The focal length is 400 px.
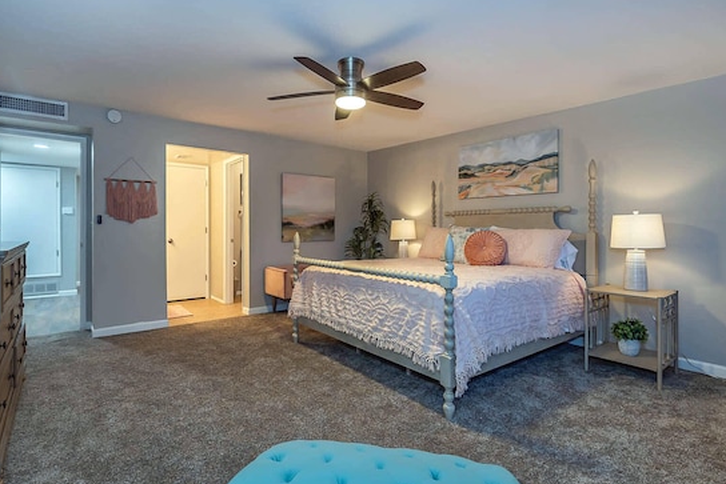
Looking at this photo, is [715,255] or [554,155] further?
[554,155]

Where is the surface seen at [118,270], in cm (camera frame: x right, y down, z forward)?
(-264, 31, 431)

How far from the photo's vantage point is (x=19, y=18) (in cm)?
237

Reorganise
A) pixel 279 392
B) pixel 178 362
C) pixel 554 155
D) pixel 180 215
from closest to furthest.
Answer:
pixel 279 392 < pixel 178 362 < pixel 554 155 < pixel 180 215

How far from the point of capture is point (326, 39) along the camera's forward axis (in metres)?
2.63

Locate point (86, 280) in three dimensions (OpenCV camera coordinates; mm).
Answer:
(-3143, 445, 4538)

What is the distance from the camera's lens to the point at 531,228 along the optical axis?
4.14 metres

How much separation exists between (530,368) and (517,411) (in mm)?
910

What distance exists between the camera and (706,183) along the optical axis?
318cm

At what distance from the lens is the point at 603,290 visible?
3.21 metres

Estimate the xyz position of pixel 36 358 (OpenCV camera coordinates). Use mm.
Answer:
(-2891, 1033, 3523)

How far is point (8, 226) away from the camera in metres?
6.25

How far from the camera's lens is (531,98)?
12.2 ft

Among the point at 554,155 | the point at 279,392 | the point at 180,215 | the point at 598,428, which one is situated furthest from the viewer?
the point at 180,215

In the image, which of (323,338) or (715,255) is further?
(323,338)

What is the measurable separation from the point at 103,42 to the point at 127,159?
1924 millimetres

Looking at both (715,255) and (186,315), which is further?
(186,315)

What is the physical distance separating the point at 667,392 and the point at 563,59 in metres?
2.49

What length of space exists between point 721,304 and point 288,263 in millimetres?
4640

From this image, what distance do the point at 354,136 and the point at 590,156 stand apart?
282 cm

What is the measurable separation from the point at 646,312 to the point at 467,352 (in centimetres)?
211

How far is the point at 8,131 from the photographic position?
408 cm

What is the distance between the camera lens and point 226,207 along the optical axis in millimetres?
5987
